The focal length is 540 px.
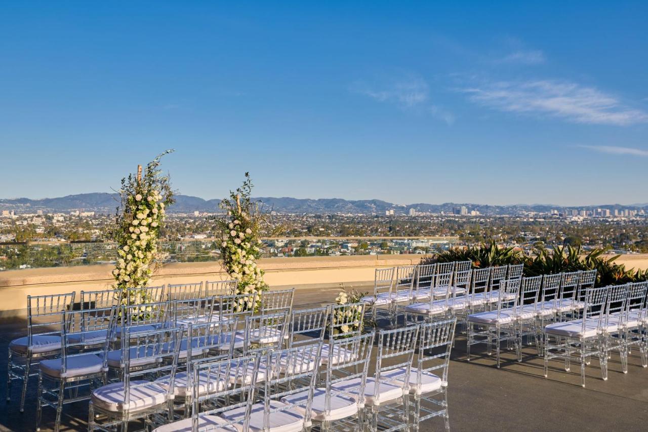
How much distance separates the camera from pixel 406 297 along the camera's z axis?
934 centimetres

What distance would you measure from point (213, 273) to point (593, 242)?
11.4m

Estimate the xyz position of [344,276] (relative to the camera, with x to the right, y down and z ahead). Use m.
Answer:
(0.58, 1.70, 15.34)

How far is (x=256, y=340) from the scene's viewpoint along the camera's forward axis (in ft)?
20.2

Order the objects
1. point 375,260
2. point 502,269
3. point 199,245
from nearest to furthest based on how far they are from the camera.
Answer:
1. point 502,269
2. point 199,245
3. point 375,260

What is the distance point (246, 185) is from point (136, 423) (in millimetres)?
4952

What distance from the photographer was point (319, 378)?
512 centimetres

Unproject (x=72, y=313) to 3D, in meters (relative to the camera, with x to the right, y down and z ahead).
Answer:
(-2.26, 0.88, 4.88)

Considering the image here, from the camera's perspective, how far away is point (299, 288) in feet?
47.0

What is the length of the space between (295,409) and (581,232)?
22.6 metres

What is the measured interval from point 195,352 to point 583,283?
22.5ft

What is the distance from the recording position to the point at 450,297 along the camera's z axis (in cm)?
1062

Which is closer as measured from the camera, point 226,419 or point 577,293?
point 226,419

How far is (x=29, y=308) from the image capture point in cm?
505

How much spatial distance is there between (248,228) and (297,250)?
601 centimetres

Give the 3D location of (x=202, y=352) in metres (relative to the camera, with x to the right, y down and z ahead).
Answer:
(-1.24, 1.39, 5.55)

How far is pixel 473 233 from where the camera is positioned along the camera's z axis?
19.6 meters

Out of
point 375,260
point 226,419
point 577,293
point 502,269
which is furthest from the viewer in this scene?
point 375,260

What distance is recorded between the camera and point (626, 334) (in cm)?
711

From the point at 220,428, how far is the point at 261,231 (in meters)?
5.97

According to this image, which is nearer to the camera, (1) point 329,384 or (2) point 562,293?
(1) point 329,384

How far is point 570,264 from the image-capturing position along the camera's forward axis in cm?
1181

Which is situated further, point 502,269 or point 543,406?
point 502,269
